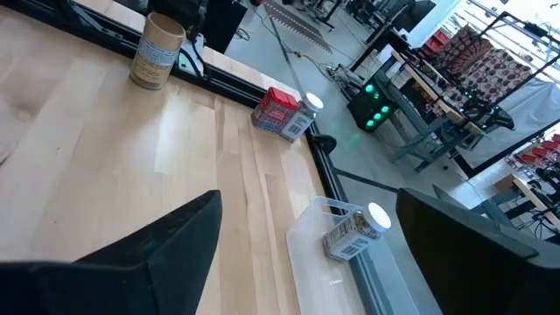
From the viewpoint of someone standing in front of the camera but facing toward the lens, on which side, left or right, does the tan cup sit relative to the white-lidded jar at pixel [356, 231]?
Answer: right
If a pointer moved straight across the picture from right to left, would it pass the tan cup before the white-lidded jar?
Answer: no
